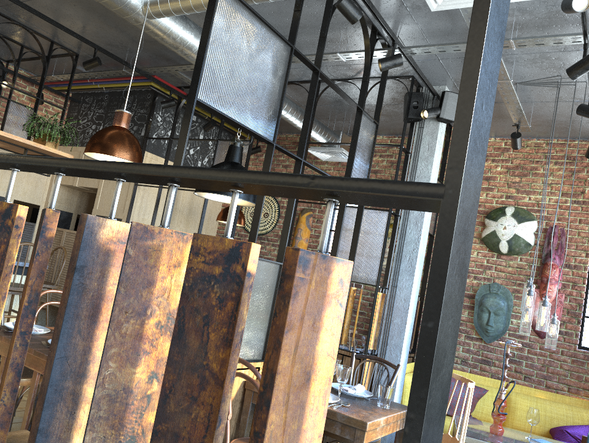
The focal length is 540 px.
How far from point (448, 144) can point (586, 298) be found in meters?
2.05

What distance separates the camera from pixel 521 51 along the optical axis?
13.7ft

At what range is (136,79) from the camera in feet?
20.0

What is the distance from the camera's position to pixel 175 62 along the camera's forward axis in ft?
18.3

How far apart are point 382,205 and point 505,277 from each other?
599cm

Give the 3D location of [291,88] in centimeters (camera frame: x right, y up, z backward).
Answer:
(-4, 142, -581)

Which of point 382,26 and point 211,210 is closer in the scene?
point 382,26

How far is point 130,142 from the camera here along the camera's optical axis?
323 cm

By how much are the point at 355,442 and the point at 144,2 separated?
3.04 metres

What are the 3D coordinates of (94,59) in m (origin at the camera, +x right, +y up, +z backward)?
(-1.91, 1.55, -5.01)

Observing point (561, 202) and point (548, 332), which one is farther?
point (561, 202)

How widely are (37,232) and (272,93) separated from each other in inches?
103

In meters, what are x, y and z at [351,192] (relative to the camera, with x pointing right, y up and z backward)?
(0.04, 0.02, -0.37)

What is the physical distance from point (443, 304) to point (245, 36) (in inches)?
106

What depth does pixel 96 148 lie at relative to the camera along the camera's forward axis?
3147 millimetres

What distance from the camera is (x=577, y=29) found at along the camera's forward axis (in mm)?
3757

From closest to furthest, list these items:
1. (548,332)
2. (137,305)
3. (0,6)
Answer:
(137,305), (548,332), (0,6)

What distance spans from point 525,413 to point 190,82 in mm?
4643

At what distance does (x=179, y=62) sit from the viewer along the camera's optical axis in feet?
18.3

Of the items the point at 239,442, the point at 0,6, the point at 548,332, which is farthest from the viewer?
the point at 0,6

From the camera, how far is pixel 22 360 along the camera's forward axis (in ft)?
1.74

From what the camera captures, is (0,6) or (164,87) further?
(164,87)

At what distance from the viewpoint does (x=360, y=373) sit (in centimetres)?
468
